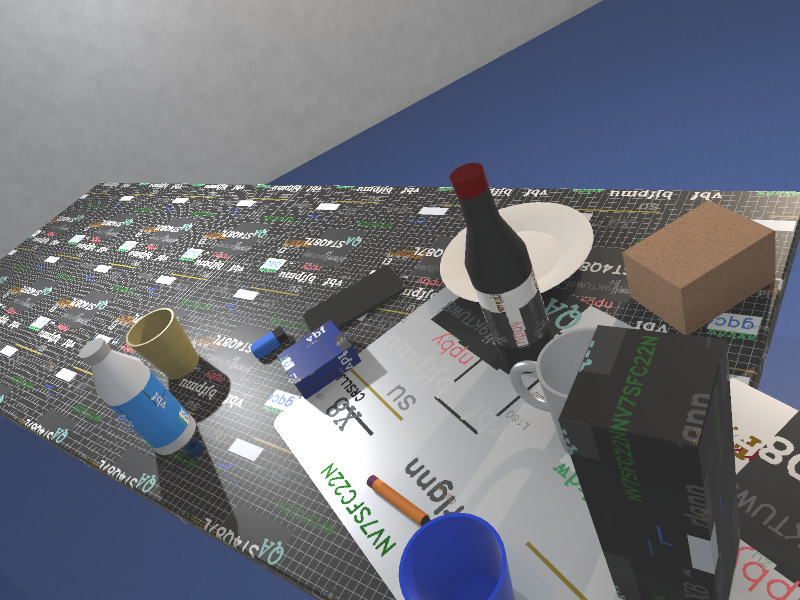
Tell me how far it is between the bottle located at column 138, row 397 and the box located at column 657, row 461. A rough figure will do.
59 cm.
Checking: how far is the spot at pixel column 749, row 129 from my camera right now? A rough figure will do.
201 cm.
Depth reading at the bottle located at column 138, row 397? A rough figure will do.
72 cm.
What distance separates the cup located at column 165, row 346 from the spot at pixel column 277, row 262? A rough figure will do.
25 cm.
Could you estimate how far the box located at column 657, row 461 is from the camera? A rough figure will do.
32 cm.
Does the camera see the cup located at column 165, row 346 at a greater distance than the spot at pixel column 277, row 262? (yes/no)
No.
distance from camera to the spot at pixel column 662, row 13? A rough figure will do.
288 cm.
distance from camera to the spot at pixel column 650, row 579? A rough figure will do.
42 cm.
